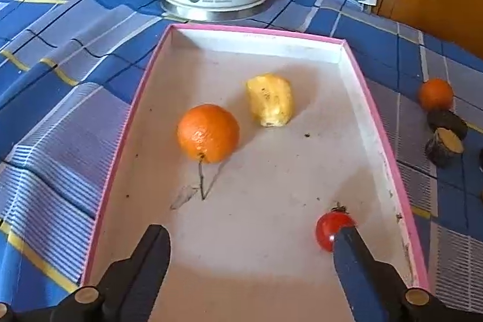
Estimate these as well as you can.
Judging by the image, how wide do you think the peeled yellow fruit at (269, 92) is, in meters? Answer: The peeled yellow fruit at (269, 92) measures 0.035 meters across.
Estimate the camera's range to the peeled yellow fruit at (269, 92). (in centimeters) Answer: Measured from the camera, the peeled yellow fruit at (269, 92) is 26.0 centimeters away.
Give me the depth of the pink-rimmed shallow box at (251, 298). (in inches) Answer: The pink-rimmed shallow box at (251, 298) sits 6.9 inches from the camera.
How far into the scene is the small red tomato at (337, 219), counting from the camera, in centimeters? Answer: The distance between the lens and the small red tomato at (337, 219) is 18.9 centimeters.
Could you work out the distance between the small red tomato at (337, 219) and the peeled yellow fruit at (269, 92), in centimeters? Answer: Going straight from the small red tomato at (337, 219) to the peeled yellow fruit at (269, 92) covers 11.8 centimeters.
